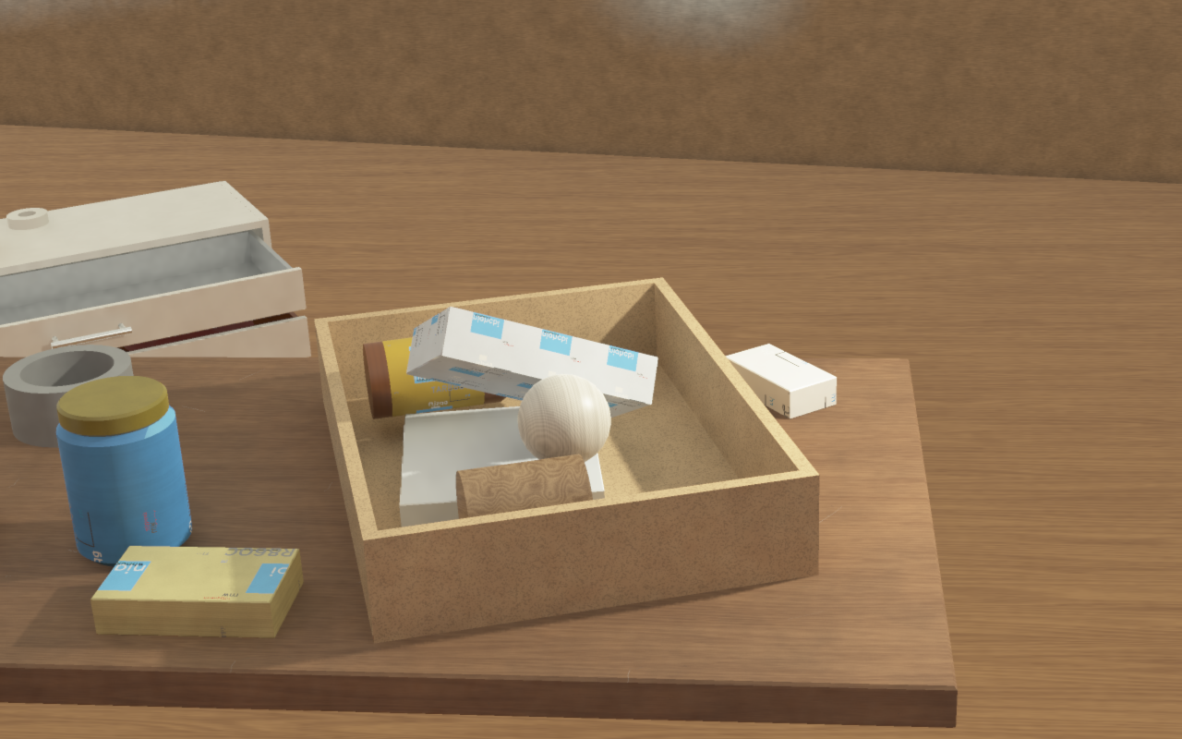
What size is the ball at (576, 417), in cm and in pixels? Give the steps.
Actual span ~ 6.5 cm
Opposite edges: (518, 414), (609, 419)
Apparent span = sqrt((609 - 518)**2 + (419 - 414)**2) = 91 px
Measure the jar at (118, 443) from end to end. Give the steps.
Actual span ~ 12.0 cm
Opposite edges: (107, 378), (137, 545)
Apparent span = sqrt((137 - 107)**2 + (545 - 378)**2) = 170 px
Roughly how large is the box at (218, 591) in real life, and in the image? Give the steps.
Actual span ~ 12.9 cm
Opposite edges: (97, 590), (297, 593)
Apparent span = sqrt((297 - 97)**2 + (593 - 590)**2) = 200 px
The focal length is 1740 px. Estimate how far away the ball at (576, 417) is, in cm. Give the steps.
Depth = focal length * actual span / apparent span = 1740 * 6.5 / 91 = 124.3 cm
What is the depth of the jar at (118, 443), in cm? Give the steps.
Depth = focal length * actual span / apparent span = 1740 * 12.0 / 170 = 122.8 cm
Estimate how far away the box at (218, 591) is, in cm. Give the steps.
Depth = focal length * actual span / apparent span = 1740 * 12.9 / 200 = 112.2 cm
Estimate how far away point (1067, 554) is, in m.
2.79
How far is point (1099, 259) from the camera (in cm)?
405.4
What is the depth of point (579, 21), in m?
4.91
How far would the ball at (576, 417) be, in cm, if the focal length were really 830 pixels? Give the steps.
Depth = focal length * actual span / apparent span = 830 * 6.5 / 91 = 59.3 cm
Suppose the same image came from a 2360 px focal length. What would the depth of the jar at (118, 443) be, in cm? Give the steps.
Depth = focal length * actual span / apparent span = 2360 * 12.0 / 170 = 166.6 cm
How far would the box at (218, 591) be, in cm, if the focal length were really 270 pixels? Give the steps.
Depth = focal length * actual span / apparent span = 270 * 12.9 / 200 = 17.4 cm
